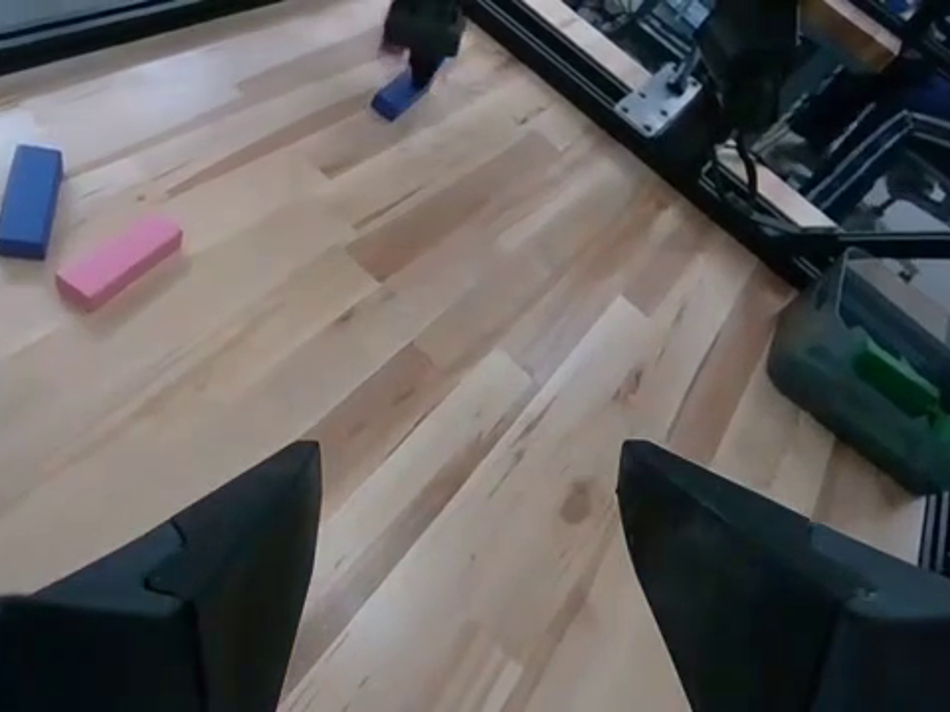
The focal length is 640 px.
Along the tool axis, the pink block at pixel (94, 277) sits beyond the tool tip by 25.4 centimeters.
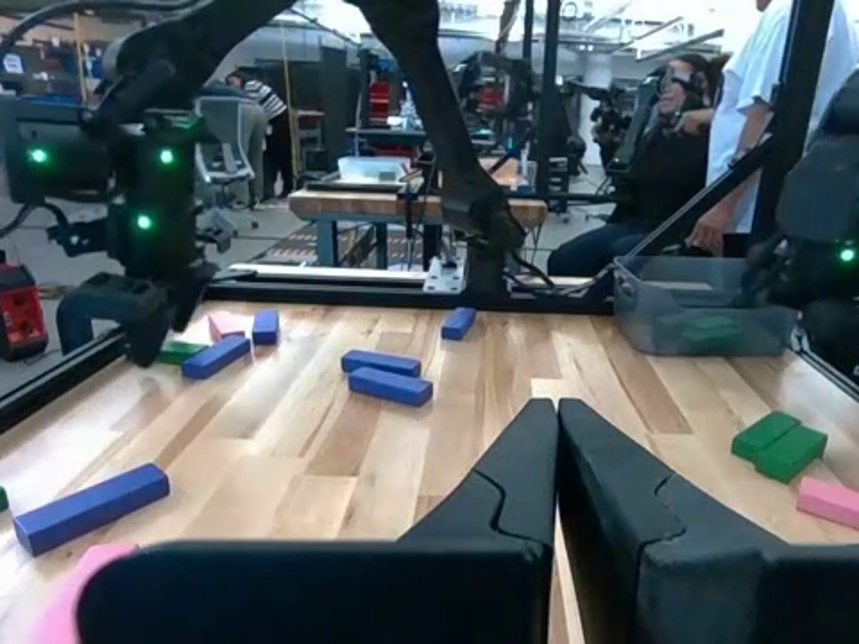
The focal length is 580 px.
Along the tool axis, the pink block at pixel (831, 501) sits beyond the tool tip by 22.7 centimeters.
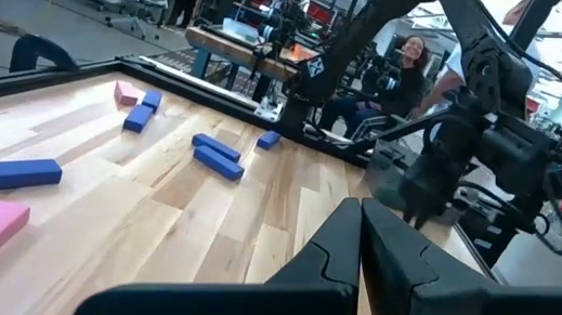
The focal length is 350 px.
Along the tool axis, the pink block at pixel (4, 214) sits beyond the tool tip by 14.2 centimeters.
